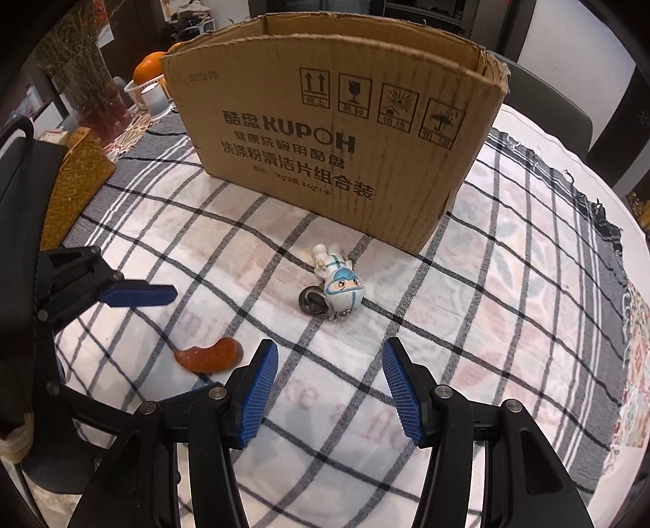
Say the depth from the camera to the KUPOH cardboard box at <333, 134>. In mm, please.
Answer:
126 mm.
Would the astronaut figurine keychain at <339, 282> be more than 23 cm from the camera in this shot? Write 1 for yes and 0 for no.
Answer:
0
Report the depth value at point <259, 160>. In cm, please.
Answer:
17.7 cm.
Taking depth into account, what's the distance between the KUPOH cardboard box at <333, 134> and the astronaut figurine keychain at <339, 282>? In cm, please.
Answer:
9.2 cm.
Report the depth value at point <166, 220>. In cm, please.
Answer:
21.8 cm.
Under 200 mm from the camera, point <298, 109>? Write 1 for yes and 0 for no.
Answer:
1
